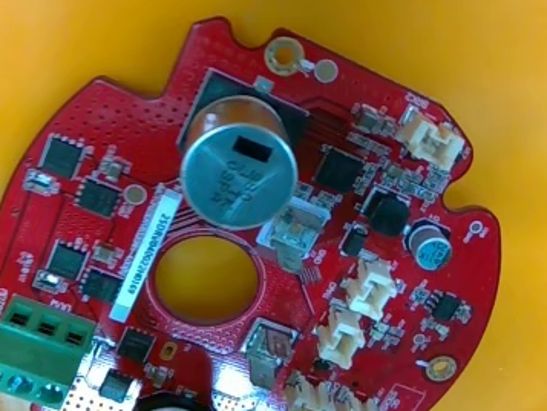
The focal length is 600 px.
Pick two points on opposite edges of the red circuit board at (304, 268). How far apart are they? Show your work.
Physical span ≈ 9.9 cm
Endpoints: (11, 181), (486, 323)
Span in pixels = √((486 - 11)² + (323 - 181)²) = 496 px
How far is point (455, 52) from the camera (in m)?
0.107
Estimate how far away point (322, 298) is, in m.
0.118
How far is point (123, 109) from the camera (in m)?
0.099
